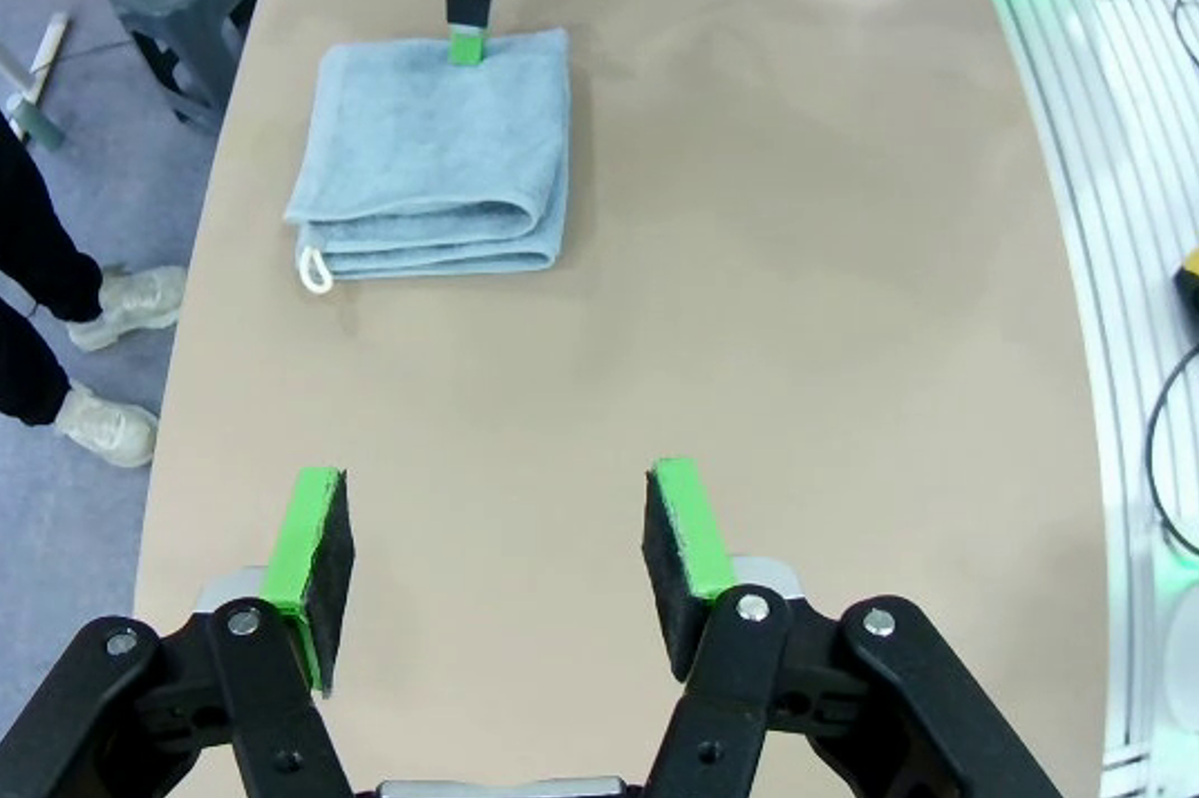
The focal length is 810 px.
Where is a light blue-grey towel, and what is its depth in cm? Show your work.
Location: (439, 159)
Opposite edges: (302, 168), (568, 153)
Size in the image = √((568 − 302)² + (168 − 153)²) = 266 px
Physical size ≈ 17.7 cm
Distance from the camera = focal length × physical size / size in the image = 810 × 17.7 / 266 = 53.9 cm
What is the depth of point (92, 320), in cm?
148.3
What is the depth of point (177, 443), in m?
0.490
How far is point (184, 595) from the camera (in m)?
0.450
